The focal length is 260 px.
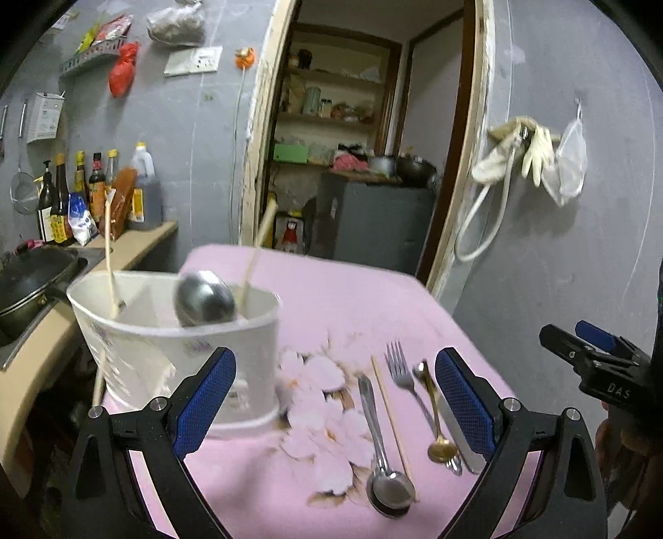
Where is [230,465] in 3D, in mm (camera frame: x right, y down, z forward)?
(-85, 155, 157)

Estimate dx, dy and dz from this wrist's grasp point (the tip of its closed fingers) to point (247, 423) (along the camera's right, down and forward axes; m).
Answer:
(-0.072, 0.088, 0.052)

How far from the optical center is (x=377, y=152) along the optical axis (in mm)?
1775

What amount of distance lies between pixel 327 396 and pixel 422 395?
0.111 meters

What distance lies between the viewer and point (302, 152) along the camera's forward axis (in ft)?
5.455

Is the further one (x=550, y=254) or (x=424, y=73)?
(x=424, y=73)

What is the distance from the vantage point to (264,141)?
0.658m

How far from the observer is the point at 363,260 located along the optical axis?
4.110ft

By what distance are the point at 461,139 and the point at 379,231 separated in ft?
1.919

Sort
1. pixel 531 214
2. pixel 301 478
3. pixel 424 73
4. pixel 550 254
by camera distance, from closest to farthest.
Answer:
pixel 301 478 < pixel 550 254 < pixel 531 214 < pixel 424 73

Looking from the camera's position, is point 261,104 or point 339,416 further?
point 261,104

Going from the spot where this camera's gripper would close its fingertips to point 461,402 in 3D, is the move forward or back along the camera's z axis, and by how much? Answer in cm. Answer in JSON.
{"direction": "back", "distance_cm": 5.3}

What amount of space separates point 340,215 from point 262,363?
1014mm

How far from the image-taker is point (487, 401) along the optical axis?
0.064 m

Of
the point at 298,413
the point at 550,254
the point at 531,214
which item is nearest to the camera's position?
the point at 298,413

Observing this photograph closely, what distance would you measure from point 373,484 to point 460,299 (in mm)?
949

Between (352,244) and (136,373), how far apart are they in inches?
43.77

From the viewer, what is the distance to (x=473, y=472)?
0.544 ft

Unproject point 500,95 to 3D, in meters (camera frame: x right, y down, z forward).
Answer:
(0.615, -0.675, 0.590)

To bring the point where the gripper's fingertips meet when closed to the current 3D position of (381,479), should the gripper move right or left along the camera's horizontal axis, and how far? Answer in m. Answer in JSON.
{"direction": "right", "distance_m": 0.042}

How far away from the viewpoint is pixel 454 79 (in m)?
0.901

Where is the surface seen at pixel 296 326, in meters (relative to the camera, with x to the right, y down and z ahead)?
(-0.049, 0.063, 0.337)

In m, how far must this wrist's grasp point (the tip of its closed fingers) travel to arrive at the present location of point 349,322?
0.236

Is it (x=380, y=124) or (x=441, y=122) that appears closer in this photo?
(x=441, y=122)

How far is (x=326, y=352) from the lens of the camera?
30.4 centimetres

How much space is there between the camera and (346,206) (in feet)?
3.598

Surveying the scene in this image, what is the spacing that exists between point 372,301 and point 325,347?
5.71 inches
